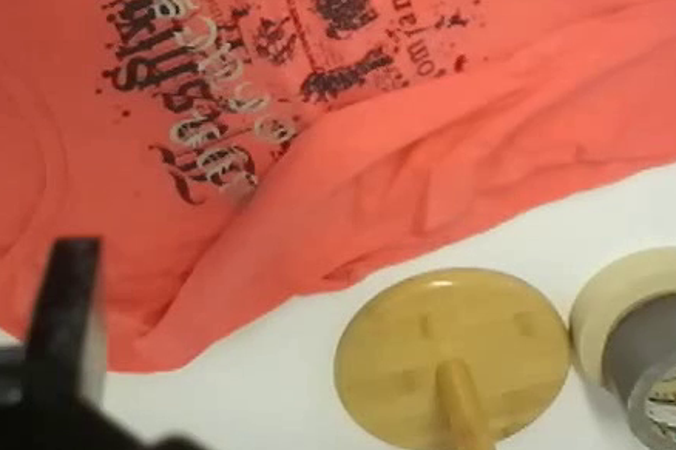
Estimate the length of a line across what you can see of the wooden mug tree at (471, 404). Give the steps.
Real span ≈ 14.3 cm
Endpoints: (391, 443), (569, 358)
Apparent span = √((569 − 391)² + (443 − 358)²) = 197 px
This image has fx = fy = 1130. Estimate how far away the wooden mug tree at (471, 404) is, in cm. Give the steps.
Depth = focal length × real span / apparent span = 1130 × 14.3 / 197 = 82.0 cm
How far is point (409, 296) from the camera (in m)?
0.770
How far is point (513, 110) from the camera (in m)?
0.691
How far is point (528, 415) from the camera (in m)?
0.813
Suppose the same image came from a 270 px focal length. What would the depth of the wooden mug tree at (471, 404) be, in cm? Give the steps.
Depth = focal length × real span / apparent span = 270 × 14.3 / 197 = 19.6 cm
